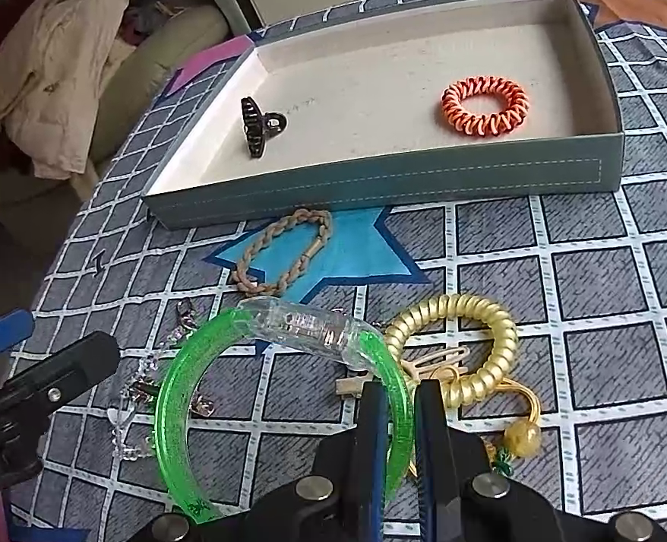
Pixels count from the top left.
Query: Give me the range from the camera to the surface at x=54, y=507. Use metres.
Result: About 0.216 metres.
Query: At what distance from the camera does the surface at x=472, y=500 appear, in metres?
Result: About 0.068 metres.
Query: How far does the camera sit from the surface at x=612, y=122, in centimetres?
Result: About 19.3 centimetres.
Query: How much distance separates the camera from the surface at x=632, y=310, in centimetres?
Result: About 16.0 centimetres.
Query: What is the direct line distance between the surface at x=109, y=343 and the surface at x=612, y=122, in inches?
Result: About 9.9 inches.
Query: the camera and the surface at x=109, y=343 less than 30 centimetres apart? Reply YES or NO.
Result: YES.
